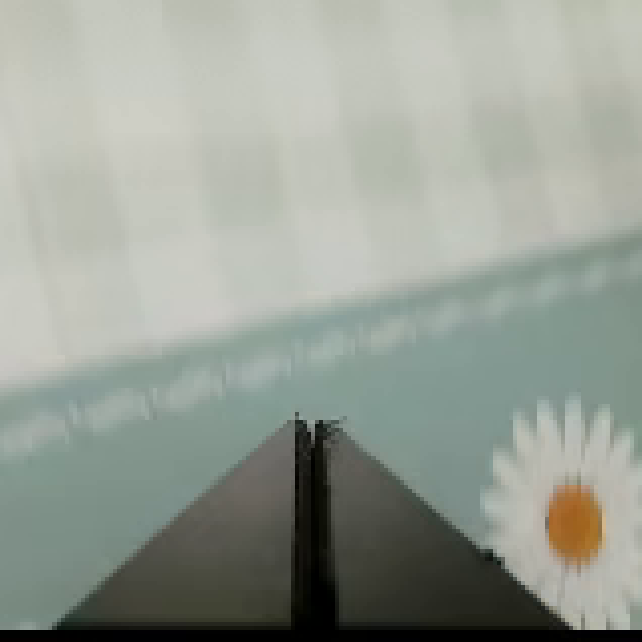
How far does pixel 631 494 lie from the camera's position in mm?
517

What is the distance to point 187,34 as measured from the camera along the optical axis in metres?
0.418

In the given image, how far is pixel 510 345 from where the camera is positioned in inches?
19.25

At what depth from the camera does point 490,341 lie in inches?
18.99

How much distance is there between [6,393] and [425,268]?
8.05 inches

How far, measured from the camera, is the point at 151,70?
0.409m

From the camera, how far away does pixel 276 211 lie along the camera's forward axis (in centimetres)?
43.4

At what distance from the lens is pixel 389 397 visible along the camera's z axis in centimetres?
45.0

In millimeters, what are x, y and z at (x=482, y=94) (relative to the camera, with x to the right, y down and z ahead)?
(83, -116, 495)

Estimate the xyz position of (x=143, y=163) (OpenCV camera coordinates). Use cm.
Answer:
(-7.4, -6.6, 40.5)

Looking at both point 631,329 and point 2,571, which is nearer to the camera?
point 2,571

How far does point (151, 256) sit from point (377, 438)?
0.132 m

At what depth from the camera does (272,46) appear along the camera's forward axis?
43.8cm

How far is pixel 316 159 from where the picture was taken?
1.462 ft

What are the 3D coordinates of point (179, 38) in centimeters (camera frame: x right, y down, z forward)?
(-6.1, -12.2, 41.6)

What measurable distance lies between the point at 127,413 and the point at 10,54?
0.492 ft

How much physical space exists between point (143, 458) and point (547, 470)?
0.212 metres

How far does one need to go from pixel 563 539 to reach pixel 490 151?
7.90 inches

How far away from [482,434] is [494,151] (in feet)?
0.474
